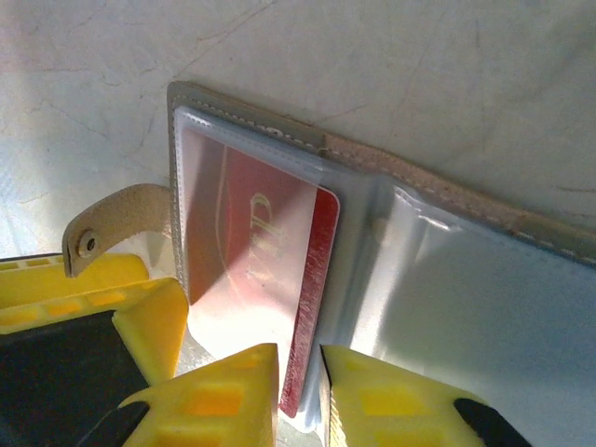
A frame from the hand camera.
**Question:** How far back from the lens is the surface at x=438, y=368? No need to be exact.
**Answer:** about 8 cm

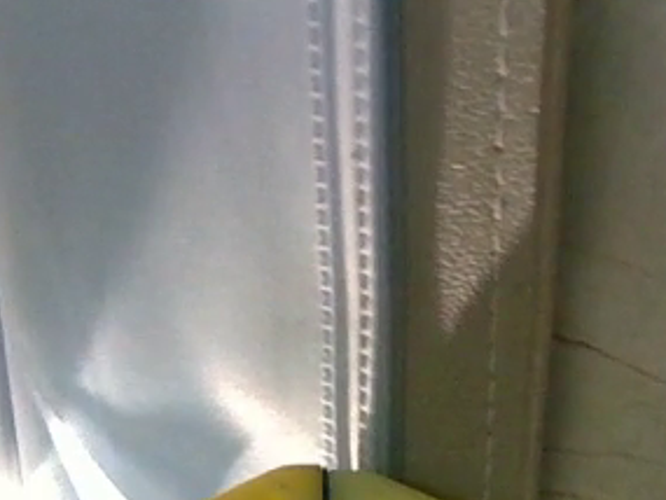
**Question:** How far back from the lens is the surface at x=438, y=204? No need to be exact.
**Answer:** about 8 cm

